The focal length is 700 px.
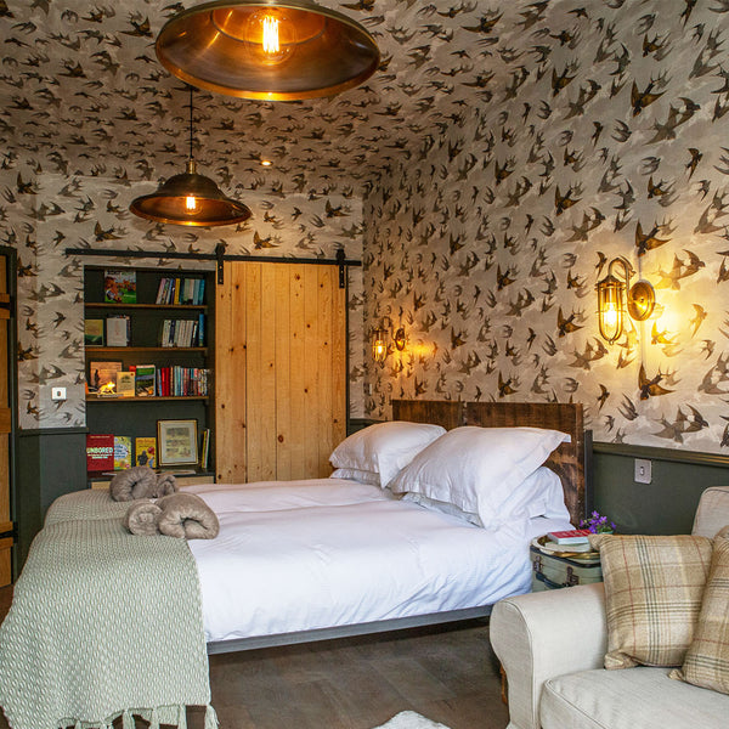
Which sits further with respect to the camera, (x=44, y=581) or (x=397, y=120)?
(x=397, y=120)

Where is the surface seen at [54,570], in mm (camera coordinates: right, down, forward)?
(-1008, 669, 2273)

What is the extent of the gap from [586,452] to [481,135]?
1.96 m

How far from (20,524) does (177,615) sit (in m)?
3.17

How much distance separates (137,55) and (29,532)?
3.33 meters

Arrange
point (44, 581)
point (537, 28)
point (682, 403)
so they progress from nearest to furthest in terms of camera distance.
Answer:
point (44, 581), point (682, 403), point (537, 28)

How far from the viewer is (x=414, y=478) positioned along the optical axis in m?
3.46

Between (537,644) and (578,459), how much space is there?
4.44ft

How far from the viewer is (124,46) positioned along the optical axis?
3.37 meters

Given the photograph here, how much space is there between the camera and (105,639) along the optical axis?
2189 mm

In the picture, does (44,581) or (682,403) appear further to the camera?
(682,403)

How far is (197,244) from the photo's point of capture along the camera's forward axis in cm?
548

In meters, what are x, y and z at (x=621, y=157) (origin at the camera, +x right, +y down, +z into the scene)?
(1.09, -0.88, 2.97)

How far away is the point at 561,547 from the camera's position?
2797 mm

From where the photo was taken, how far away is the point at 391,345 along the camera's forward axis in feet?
17.2

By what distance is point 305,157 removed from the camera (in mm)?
5000

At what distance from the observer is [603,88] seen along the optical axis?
3.08m

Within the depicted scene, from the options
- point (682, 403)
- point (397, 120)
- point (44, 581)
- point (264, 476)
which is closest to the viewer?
point (44, 581)

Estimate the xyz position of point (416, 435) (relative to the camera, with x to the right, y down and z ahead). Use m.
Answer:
(0.30, 0.41, 4.06)

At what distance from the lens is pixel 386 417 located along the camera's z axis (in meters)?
5.35

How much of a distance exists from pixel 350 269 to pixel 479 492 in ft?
10.4

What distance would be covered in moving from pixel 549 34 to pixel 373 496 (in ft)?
8.25

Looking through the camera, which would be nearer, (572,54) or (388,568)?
(388,568)
